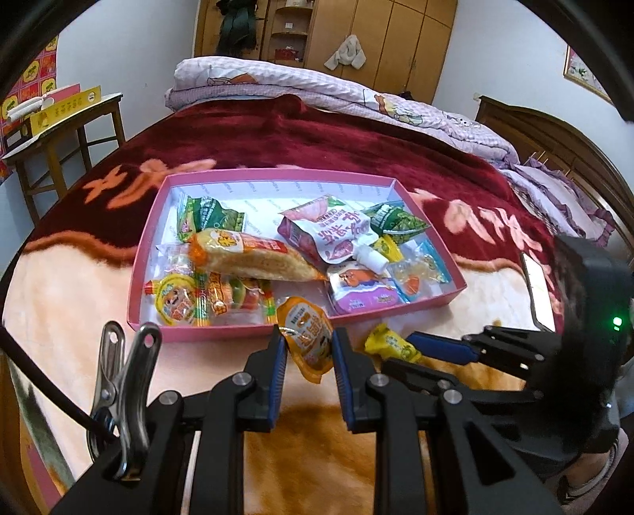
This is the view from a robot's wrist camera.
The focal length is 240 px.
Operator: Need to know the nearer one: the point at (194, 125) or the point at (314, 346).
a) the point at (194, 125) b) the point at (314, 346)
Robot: b
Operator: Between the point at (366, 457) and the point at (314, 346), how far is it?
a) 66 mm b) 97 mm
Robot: b
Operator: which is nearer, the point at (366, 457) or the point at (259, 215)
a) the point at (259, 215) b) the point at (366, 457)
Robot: b
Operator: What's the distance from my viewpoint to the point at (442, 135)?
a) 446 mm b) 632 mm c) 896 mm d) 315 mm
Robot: c
